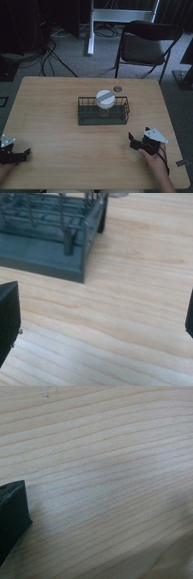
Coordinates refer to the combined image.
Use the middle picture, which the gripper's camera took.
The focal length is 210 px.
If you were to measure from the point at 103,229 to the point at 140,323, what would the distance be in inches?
5.34

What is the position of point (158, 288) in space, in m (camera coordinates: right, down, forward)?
(0.056, -0.001, 0.194)

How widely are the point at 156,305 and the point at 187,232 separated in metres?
0.138

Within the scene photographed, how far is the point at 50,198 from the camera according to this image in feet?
0.735

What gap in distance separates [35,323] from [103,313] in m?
0.054

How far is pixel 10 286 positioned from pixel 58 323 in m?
0.084

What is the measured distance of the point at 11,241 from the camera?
204 mm

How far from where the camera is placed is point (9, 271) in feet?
0.651

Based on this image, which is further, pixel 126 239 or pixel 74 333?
pixel 126 239

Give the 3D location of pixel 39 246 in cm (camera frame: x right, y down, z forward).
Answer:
(-5.6, -4.2, 19.9)

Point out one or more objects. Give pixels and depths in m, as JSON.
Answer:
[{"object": "basket", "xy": [23, 259], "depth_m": 0.193}]

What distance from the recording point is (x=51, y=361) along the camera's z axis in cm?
13.9

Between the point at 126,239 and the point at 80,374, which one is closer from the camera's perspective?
the point at 80,374

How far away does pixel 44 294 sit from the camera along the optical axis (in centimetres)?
18.0

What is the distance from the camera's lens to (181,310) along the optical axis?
17.8cm

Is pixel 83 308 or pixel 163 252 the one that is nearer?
pixel 83 308

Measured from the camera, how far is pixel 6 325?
77 mm

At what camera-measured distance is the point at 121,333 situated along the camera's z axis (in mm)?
158
